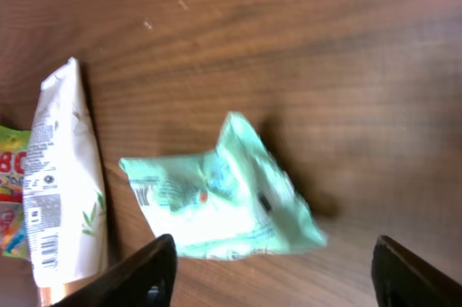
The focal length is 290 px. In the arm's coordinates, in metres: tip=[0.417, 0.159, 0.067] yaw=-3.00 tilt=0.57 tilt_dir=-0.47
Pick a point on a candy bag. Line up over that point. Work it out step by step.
Candy bag: at (218, 199)
Spot straight below the gripper: (336, 194)
Gap right in the picture ~ -0.054 m
Gap up in the picture ~ -0.001 m
Picture right, in the arm's axes = (cos(yaw), sin(yaw)) = (cos(-3.00), sin(-3.00)) = (-0.990, -0.141)
Picture up, in the arm's axes = (-sin(yaw), cos(yaw)) = (0.141, -0.990)
Move = gap right * picture right + gap up * picture up = -0.054 * (-0.990, -0.141) + (-0.001) * (0.141, -0.990) = (0.053, 0.009) m
Target = tip + move = (0.417, 0.159) + (0.053, 0.009) = (0.470, 0.168) m
Length of the move = sqrt(0.053**2 + 0.009**2) = 0.054 m
Lined up to begin with (within 0.02 m)? 0.054 >= 0.02, so no
